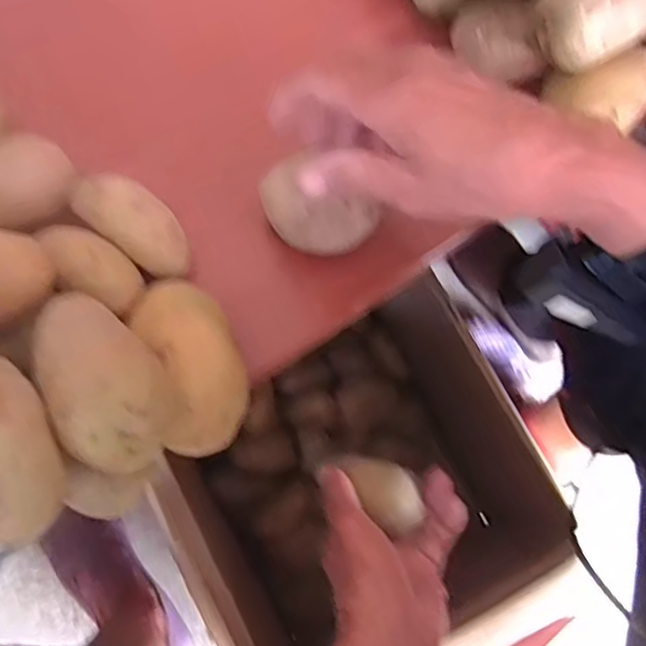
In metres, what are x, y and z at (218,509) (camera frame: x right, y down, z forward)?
(-0.108, 0.191, 0.654)

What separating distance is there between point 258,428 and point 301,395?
0.245ft

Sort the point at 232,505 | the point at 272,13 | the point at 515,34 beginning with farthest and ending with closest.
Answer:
the point at 232,505 → the point at 272,13 → the point at 515,34

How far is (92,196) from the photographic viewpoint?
1.165 feet

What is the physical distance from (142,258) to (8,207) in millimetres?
81

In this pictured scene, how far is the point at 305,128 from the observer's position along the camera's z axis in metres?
0.339

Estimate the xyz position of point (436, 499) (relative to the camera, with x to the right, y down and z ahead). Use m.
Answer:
(0.076, 0.119, 0.437)

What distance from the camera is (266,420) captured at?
64.4 cm

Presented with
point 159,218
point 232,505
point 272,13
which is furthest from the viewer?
point 232,505

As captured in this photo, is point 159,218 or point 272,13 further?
point 272,13

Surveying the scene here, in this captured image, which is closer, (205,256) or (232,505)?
(205,256)

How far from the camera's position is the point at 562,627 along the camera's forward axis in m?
0.684

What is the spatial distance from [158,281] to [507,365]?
1.606 feet

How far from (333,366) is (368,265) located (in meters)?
0.314

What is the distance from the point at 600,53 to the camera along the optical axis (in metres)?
0.368

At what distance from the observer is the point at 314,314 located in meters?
0.403

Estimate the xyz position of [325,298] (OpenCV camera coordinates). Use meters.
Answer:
(0.001, -0.016, 0.405)

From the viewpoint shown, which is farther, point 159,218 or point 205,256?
point 205,256

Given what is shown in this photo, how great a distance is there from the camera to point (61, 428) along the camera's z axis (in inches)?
10.91

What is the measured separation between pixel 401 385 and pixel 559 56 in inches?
16.29

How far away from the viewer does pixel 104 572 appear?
0.644 meters

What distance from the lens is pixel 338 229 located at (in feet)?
1.186

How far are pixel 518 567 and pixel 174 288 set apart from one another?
55.5 cm
